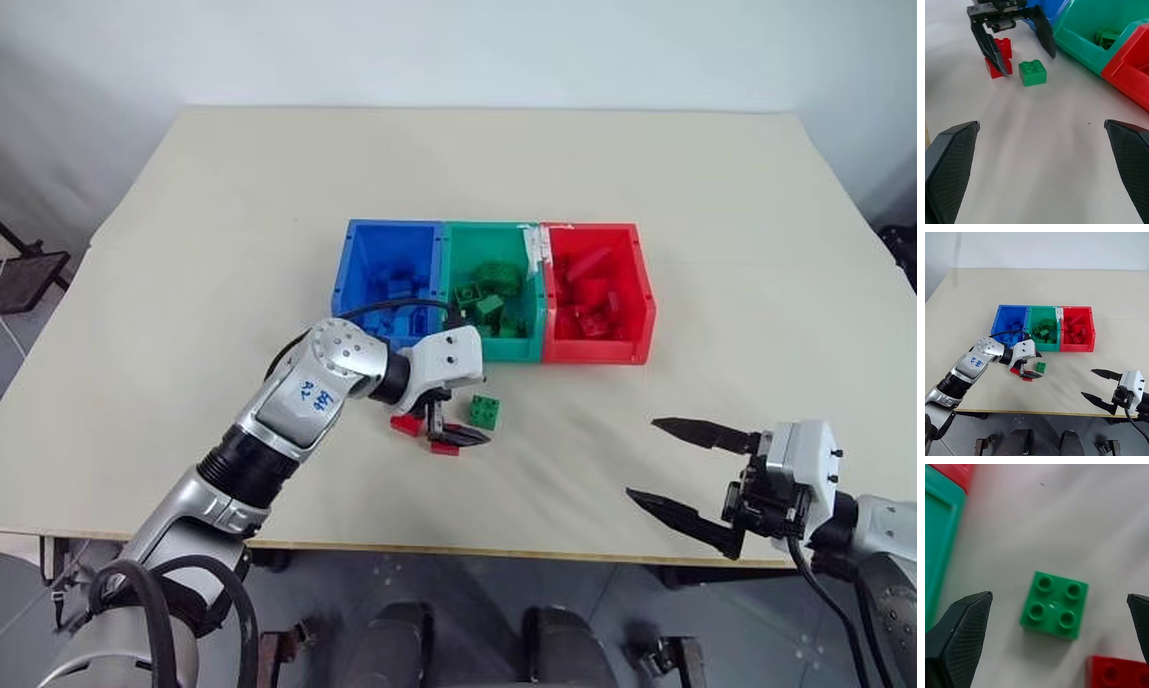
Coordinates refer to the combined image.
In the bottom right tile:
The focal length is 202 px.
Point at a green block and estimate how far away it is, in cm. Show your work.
Position in the image: (1054, 605)
Endpoints: (1047, 634), (1061, 576)
Apparent span = √((1061 - 1047)² + (634 - 576)²) = 60 px
Real span ≈ 3.3 cm
Distance = focal length · real span / apparent span = 202 · 3.3 / 60 = 11.1 cm
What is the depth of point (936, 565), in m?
0.104
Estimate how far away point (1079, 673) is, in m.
0.112
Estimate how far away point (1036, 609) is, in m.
0.114
